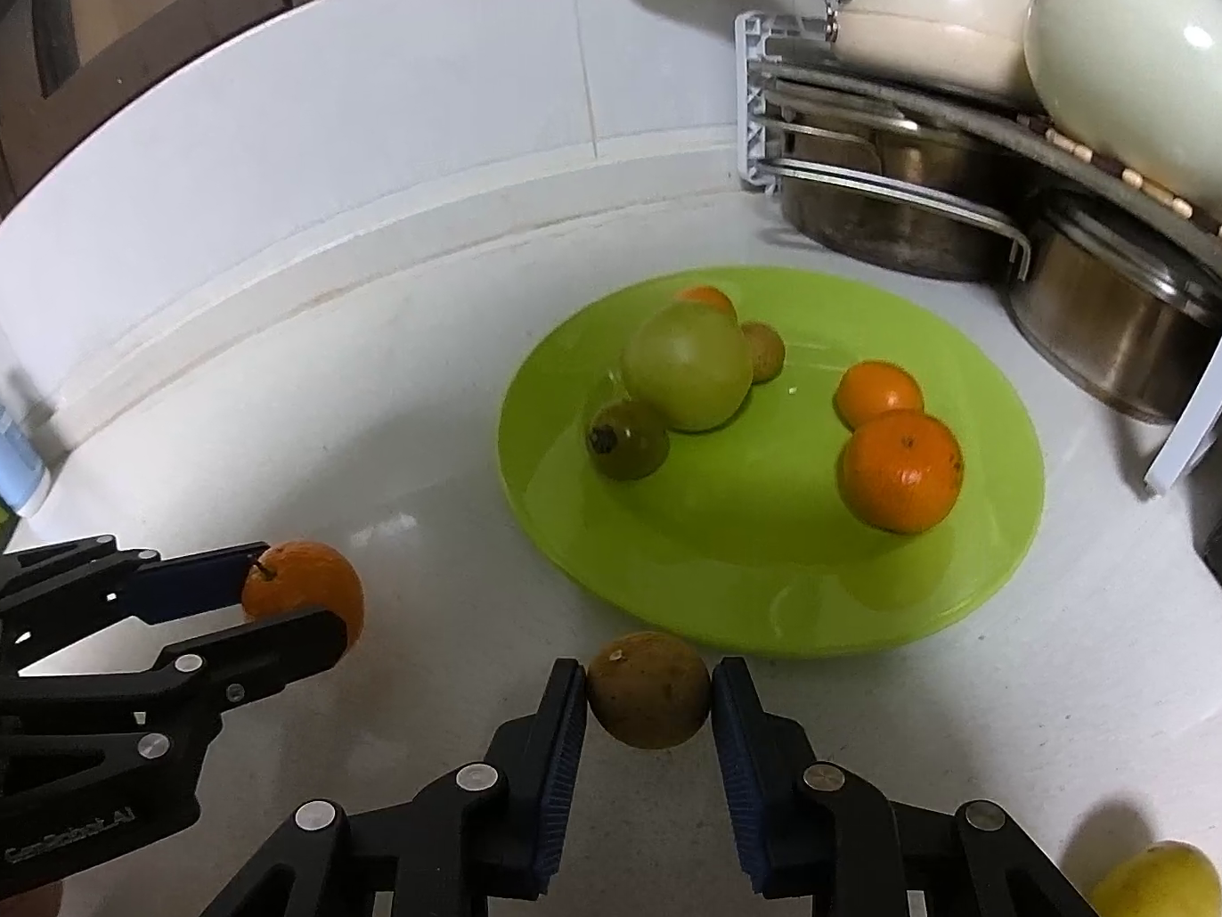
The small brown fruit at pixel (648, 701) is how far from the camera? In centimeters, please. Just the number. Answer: 11.0
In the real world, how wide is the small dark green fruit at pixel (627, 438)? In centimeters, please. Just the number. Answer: 2.8
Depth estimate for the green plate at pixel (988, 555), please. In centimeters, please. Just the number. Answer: 15.4
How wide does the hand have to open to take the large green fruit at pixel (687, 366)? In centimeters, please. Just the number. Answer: 4.7
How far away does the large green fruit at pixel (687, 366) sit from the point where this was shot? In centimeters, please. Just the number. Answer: 18.6
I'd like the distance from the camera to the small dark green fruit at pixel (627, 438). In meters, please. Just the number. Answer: 0.185
